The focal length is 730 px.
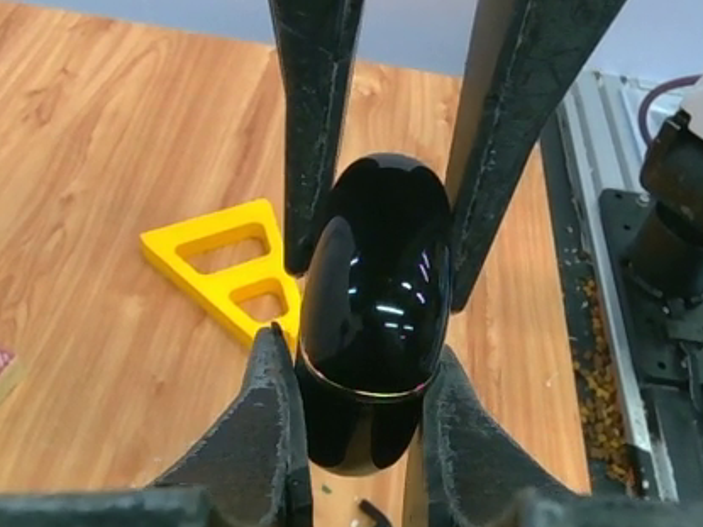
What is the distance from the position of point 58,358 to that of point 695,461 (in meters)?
0.397

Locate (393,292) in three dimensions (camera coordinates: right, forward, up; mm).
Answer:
(6, 110, -4)

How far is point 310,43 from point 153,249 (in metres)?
0.402

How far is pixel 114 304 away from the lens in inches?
18.83

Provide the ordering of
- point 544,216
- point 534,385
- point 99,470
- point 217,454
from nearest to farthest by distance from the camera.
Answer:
point 217,454 → point 99,470 → point 534,385 → point 544,216

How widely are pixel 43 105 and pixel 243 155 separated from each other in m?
0.173

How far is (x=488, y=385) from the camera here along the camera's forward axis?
1.546 feet

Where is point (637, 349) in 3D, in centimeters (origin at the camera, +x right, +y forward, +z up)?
(19.9, 50.2, -6.0)

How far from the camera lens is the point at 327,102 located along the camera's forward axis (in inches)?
4.70

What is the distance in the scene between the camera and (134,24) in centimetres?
72.4

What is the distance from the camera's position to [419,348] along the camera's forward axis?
109 millimetres

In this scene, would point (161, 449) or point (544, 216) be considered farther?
point (544, 216)

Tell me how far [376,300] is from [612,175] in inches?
23.54

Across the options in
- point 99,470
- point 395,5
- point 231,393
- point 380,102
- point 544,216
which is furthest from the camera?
point 395,5

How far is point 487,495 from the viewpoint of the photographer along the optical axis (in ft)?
0.248

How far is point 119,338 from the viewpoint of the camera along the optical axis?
1.510 feet

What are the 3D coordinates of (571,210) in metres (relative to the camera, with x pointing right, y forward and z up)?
(0.193, 0.636, 0.046)

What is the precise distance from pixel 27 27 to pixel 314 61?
677mm

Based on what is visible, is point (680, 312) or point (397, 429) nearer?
point (397, 429)

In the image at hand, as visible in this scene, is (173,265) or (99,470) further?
(173,265)

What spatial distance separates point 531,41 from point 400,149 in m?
0.531

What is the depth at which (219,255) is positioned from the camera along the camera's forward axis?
20.45 inches

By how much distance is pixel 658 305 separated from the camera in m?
0.533
